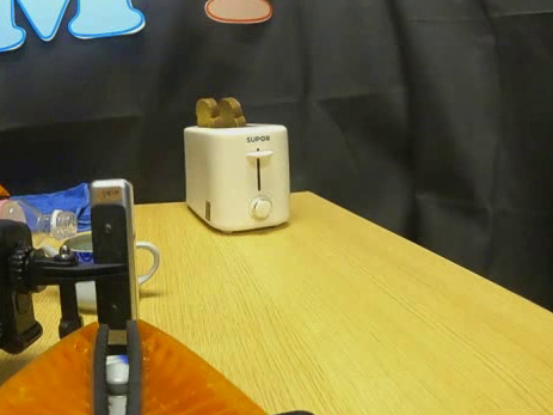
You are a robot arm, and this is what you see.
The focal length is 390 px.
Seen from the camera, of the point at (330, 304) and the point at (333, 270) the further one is the point at (333, 270).
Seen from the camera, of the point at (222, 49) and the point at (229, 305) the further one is the point at (222, 49).
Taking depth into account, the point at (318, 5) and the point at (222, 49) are 26.1 cm apart.
